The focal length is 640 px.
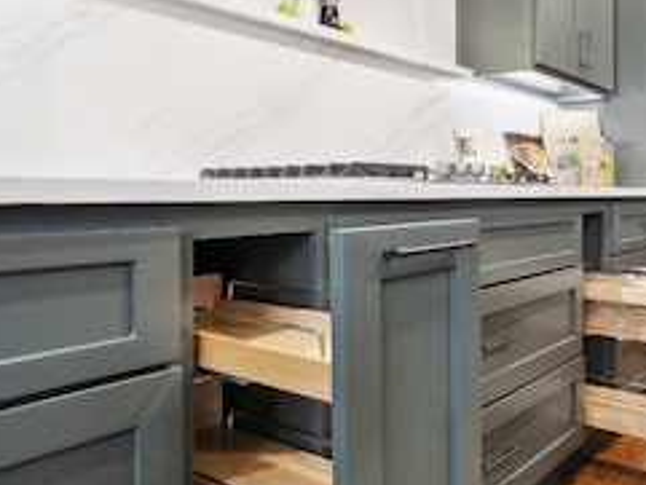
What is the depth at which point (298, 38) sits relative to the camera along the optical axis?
1.81 m

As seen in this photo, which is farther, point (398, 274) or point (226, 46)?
point (226, 46)

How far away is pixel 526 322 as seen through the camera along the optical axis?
5.25 ft

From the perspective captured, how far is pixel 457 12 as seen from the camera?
7.86 feet

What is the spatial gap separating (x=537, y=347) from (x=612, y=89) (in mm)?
1660

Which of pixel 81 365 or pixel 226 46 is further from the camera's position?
pixel 226 46

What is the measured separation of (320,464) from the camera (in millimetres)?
1110

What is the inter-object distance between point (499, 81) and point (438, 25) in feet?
1.27

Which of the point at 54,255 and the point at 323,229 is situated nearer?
the point at 54,255

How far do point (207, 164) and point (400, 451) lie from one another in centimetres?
101

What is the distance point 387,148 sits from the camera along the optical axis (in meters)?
2.09

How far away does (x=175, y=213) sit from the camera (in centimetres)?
93

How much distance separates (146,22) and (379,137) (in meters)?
0.80

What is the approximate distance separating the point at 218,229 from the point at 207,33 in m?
0.83

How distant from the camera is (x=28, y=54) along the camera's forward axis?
1.36m

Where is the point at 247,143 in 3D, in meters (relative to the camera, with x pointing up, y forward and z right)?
(0.26, 1.71, -0.17)

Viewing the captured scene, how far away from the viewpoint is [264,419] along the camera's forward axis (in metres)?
1.28

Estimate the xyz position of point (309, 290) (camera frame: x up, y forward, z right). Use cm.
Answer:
(-8, 114, -1)

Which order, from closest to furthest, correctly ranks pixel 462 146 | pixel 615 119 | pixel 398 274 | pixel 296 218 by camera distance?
pixel 398 274
pixel 296 218
pixel 462 146
pixel 615 119

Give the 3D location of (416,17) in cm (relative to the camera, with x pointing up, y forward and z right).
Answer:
(81, 223, 36)

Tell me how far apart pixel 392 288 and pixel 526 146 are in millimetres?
1873

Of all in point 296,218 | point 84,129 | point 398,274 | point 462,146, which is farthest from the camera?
point 462,146

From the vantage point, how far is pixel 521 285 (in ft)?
5.12
